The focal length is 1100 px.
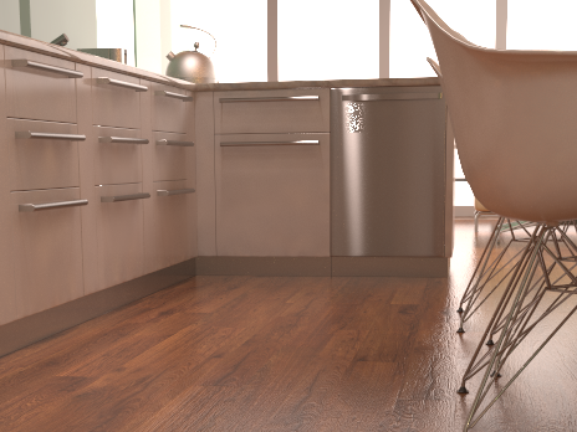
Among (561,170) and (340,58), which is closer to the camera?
(561,170)

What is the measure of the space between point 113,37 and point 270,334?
7.60 meters

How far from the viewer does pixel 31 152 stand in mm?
3254

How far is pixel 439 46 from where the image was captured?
2.18 meters

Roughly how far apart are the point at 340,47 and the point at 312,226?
209 inches

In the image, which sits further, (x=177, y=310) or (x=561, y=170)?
(x=177, y=310)

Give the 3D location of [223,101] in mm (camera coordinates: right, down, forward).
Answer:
(-302, -523, 5141)

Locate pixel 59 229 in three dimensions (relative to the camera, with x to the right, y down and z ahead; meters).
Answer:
(-0.72, 0.04, 3.46)

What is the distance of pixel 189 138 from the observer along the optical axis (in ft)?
16.8

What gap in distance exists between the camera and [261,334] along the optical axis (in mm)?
3407

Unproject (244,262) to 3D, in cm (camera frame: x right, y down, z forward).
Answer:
(-21, 22, 522)

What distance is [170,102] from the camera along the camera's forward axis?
4797 millimetres

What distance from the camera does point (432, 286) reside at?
471 cm

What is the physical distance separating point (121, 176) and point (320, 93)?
52.7 inches

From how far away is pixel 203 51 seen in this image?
10.4 metres

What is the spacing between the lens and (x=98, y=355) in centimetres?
304

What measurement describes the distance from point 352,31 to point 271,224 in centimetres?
532

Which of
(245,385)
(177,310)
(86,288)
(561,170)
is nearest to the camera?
(561,170)

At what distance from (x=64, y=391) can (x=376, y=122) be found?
2812 mm

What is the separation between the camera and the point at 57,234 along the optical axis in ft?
11.3

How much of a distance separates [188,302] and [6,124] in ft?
4.42

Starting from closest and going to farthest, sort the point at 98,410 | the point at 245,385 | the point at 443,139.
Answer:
the point at 98,410 → the point at 245,385 → the point at 443,139

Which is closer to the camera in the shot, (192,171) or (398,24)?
(192,171)
